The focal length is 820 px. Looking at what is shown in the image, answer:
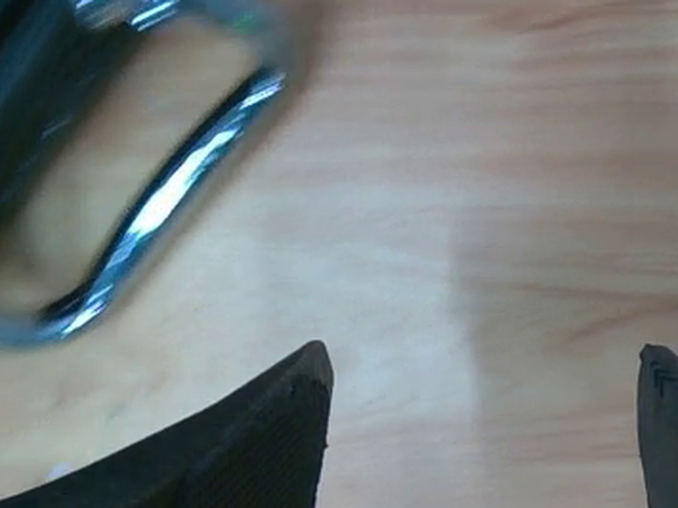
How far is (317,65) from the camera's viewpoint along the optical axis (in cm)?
19.3

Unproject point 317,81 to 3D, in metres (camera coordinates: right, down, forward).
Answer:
(-0.004, -0.039, 0.193)

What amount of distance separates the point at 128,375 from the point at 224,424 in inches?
4.76

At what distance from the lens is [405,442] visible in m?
0.198

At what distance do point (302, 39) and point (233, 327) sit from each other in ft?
0.234

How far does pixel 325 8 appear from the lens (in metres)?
0.190

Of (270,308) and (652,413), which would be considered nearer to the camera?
(652,413)

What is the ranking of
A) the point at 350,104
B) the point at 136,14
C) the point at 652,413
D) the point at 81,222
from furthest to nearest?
the point at 81,222, the point at 350,104, the point at 136,14, the point at 652,413

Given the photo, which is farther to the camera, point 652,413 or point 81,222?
point 81,222

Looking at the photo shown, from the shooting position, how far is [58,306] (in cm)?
21.8

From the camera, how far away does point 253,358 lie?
0.210 m

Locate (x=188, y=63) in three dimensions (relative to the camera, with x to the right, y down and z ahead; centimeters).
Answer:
(-3.4, -4.4, 20.4)

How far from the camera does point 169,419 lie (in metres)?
0.222

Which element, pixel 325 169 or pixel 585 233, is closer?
pixel 585 233

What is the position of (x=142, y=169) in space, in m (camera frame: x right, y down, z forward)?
(-0.046, -0.020, 0.213)

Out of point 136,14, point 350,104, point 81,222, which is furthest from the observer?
point 81,222

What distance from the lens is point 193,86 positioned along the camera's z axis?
0.204 m

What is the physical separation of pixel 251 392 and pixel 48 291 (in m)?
0.120

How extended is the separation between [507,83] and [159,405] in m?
0.120

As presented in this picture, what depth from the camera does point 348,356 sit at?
0.201 m

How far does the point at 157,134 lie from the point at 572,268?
104 mm

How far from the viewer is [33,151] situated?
0.200 m

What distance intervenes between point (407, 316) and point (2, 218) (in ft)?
0.328
